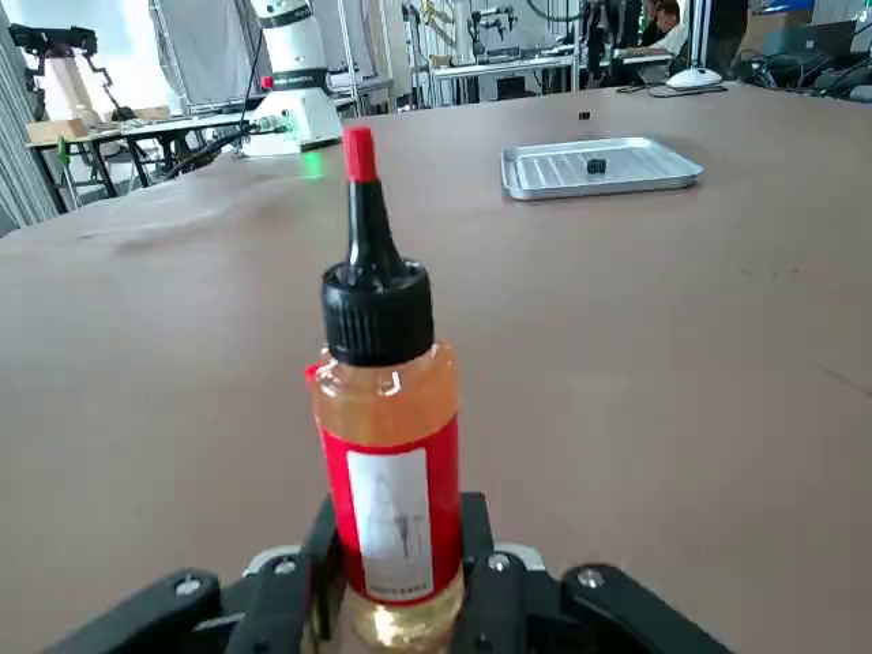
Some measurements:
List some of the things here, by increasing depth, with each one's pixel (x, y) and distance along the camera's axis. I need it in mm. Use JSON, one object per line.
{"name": "small black cube", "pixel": [593, 165], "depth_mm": 612}
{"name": "silver metal tray", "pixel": [634, 164], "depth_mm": 620}
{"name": "black laptop", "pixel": [831, 40], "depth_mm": 1277}
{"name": "cardboard box", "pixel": [41, 132], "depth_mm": 2775}

